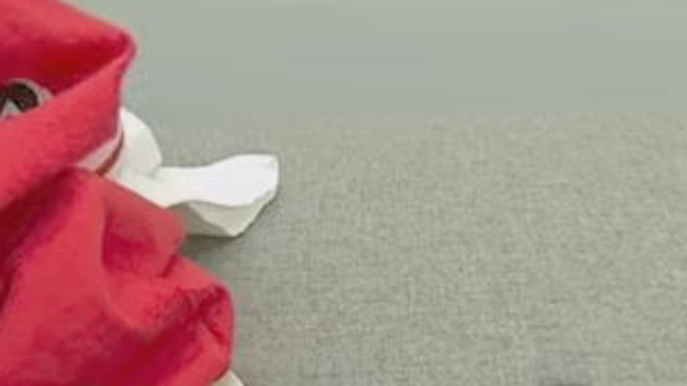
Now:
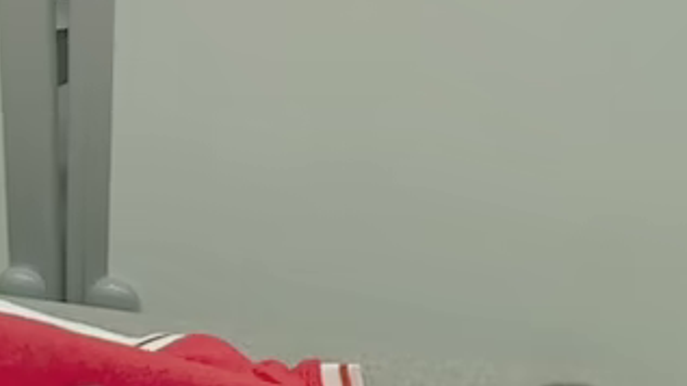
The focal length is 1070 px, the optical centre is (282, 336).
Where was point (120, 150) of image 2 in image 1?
out of view
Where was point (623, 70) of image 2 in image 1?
out of view
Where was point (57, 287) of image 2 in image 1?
hidden
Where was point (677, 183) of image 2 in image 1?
out of view
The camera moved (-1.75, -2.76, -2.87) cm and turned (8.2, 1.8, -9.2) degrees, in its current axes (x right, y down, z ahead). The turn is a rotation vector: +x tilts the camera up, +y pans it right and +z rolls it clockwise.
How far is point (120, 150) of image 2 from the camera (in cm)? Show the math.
Match in image 1: out of view, so can't triangulate
Estimated depth: about 75.6 cm
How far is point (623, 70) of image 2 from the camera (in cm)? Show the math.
Match in image 1: out of view, so can't triangulate
Estimated depth: about 70.6 cm
